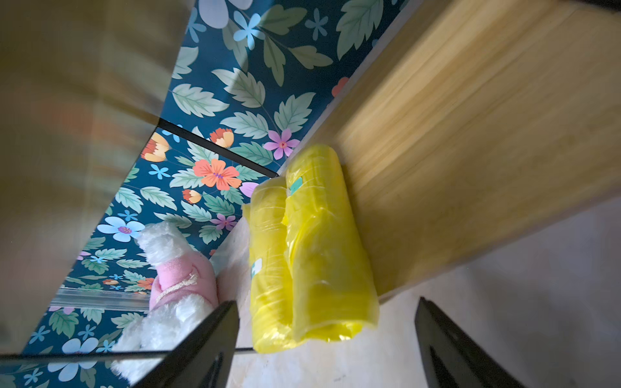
what's the forward distance to the yellow roll @ 335,294 from the fingertips along the approach axis
Answer in millimetres. Roughly is fine. Just the number.

14

How far should the hand move laterally to line up with the yellow roll @ 335,294? Answer in millimetres. Roughly is fine.

right by 2

